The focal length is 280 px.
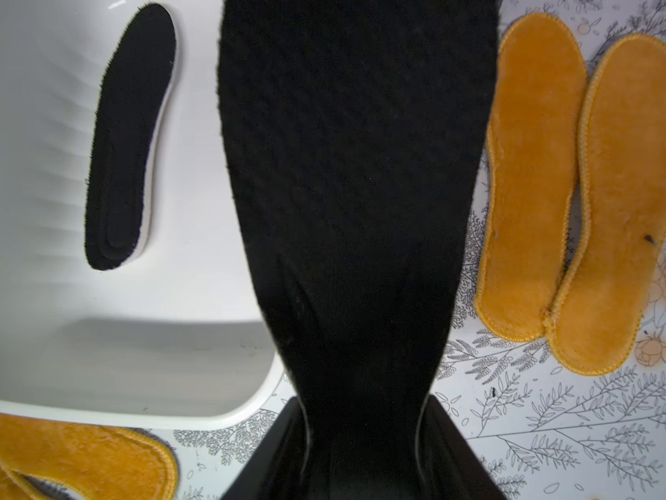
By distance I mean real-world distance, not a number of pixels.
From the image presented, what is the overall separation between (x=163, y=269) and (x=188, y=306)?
0.04 meters

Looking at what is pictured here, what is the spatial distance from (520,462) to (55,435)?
0.38 meters

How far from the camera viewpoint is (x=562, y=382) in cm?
18.6

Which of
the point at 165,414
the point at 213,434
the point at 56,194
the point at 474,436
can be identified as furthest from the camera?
the point at 56,194

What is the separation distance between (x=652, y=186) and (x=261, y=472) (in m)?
0.27

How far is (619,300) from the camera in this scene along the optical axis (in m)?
0.17

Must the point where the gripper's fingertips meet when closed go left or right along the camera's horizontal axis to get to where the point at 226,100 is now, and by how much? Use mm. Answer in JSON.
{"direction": "left", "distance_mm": 31}

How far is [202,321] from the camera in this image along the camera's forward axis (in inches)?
9.75

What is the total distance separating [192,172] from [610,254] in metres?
0.33

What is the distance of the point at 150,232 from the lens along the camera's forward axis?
10.38 inches

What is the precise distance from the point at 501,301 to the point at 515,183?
0.271 feet

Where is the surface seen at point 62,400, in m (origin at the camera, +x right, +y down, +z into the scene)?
(-0.171, 0.090, 0.194)

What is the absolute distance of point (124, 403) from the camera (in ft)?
0.60

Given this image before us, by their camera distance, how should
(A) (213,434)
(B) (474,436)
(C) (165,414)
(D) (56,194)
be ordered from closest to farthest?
(C) (165,414)
(B) (474,436)
(A) (213,434)
(D) (56,194)

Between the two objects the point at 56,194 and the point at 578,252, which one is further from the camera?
the point at 56,194

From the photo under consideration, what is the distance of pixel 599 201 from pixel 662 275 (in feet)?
0.23

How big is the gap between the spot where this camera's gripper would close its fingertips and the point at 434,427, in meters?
0.03

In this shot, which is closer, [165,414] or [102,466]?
[165,414]

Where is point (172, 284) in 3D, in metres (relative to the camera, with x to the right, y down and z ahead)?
(-0.138, 0.028, 0.256)

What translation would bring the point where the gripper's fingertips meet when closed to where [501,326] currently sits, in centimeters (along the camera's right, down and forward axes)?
(11.4, 0.1, 9.9)

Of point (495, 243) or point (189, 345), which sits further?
point (189, 345)

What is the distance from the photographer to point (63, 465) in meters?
0.26

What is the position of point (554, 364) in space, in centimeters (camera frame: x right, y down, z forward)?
(16.1, 7.7, 18.8)

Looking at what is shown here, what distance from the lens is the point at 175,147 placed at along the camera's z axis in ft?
0.87

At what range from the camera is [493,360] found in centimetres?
19.7

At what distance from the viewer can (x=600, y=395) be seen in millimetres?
180

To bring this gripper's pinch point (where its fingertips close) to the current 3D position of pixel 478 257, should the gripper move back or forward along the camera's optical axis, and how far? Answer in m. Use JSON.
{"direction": "forward", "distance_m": 0.112}
